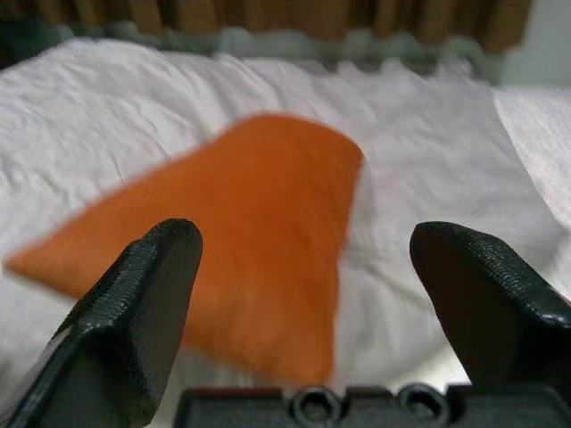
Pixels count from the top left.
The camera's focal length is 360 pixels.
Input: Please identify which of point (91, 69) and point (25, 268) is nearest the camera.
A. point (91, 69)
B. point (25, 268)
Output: B. point (25, 268)
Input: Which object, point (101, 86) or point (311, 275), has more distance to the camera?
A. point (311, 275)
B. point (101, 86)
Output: B. point (101, 86)
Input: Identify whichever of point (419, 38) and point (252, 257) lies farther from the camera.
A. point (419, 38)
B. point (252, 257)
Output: A. point (419, 38)
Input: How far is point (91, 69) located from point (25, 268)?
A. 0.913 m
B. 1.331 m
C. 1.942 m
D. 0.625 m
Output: A. 0.913 m
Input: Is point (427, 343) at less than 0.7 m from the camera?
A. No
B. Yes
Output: B. Yes
